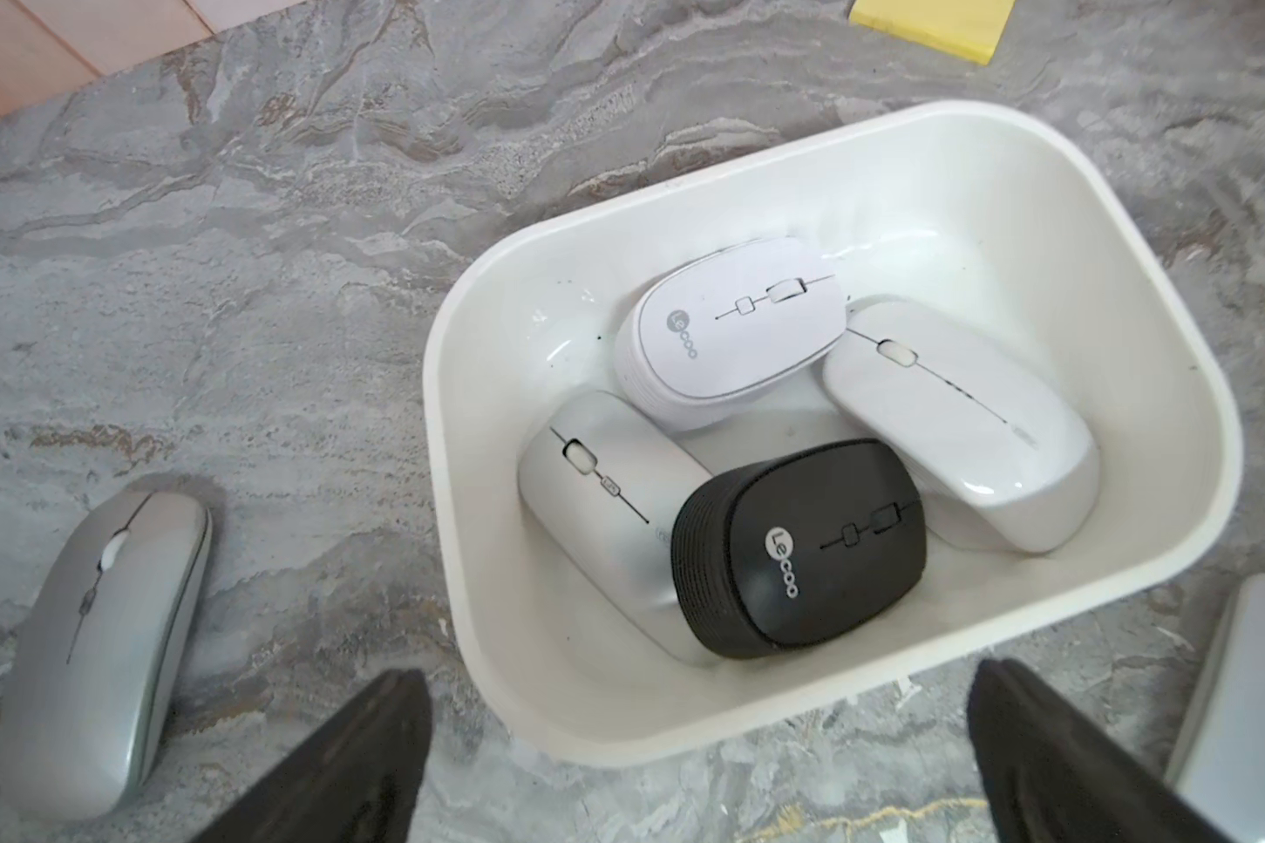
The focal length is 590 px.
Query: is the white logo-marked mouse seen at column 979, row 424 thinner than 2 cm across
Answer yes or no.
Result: no
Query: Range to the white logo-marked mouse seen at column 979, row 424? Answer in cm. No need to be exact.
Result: Somewhere near 21 cm.
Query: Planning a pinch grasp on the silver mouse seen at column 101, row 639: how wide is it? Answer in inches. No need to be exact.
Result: Approximately 2 in.
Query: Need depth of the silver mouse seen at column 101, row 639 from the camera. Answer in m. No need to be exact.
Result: Looks like 0.21 m.
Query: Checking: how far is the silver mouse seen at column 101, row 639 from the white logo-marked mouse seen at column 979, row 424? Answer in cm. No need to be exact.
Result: Estimated: 33 cm.
